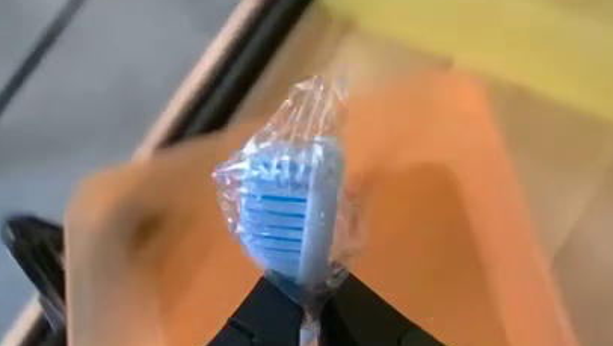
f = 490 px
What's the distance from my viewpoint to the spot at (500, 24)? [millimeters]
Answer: Looks like 227 mm.
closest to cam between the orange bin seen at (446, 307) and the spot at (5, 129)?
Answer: That's the orange bin seen at (446, 307).
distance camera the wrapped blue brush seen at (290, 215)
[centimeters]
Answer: Close to 9.0 cm.
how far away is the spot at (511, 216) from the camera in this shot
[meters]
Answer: That's 0.240 m.
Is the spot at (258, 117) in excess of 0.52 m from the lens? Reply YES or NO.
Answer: NO
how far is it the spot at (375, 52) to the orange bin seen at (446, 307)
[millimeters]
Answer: Roughly 148 mm.
